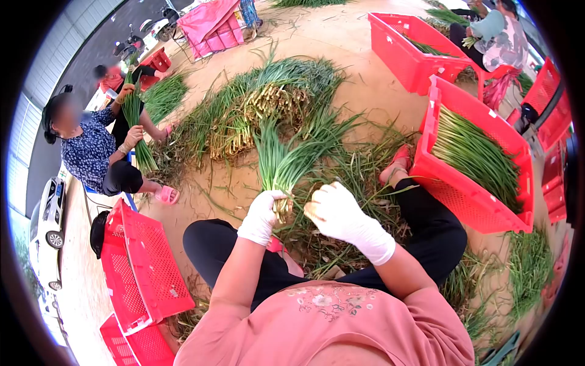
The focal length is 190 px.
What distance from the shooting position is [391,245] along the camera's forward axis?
28.5 cm

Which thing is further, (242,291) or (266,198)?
(266,198)

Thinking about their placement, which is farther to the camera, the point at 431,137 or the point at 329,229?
the point at 431,137

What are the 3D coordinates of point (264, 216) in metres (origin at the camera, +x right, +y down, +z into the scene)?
(-0.058, 0.072, 0.380)

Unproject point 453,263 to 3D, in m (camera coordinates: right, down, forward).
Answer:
(0.413, 0.210, 0.314)

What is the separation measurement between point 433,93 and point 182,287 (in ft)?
4.423

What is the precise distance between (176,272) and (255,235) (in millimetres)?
705

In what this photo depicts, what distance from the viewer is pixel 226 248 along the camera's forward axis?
0.438 metres

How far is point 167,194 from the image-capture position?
892 millimetres

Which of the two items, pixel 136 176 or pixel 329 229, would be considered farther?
pixel 136 176

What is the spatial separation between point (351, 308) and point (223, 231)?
0.358m

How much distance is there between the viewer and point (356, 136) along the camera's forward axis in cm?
82.2

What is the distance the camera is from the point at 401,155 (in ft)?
2.184

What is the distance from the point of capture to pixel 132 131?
2.179ft

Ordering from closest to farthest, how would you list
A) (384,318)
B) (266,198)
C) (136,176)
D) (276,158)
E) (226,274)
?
(384,318) < (226,274) < (266,198) < (276,158) < (136,176)

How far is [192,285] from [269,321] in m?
0.757

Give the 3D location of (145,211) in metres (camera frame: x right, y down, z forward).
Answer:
(-0.964, 0.194, 0.935)

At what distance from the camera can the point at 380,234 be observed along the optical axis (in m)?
0.296

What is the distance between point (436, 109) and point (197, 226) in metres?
0.821

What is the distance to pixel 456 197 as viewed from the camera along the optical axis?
0.470m

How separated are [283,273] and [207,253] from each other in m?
0.249

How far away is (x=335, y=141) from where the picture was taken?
0.810m

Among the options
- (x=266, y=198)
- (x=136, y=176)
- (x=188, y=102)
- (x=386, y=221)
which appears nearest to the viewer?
(x=266, y=198)
